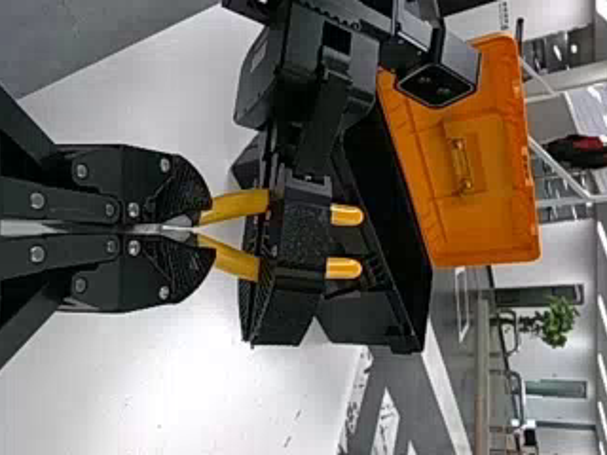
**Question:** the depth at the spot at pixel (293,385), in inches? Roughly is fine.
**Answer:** approximately 22 in

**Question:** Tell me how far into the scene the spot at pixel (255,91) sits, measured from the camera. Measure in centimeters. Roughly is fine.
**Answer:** approximately 27 cm

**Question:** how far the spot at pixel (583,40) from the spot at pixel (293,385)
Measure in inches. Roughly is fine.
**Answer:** approximately 268 in

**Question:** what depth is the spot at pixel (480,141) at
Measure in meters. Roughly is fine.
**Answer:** approximately 0.57 m

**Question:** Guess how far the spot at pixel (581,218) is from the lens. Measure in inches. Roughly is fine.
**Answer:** approximately 342 in

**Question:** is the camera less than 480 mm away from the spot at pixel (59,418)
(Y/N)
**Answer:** Y

